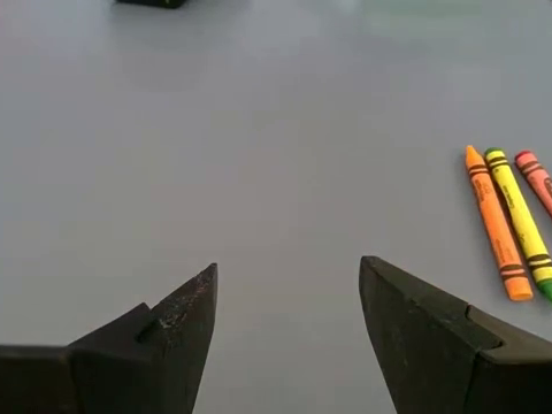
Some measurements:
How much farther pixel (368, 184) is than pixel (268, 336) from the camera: 5 cm.
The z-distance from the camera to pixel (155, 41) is 31 cm.
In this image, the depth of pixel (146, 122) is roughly 25 cm.
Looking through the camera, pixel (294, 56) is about 29 cm away.
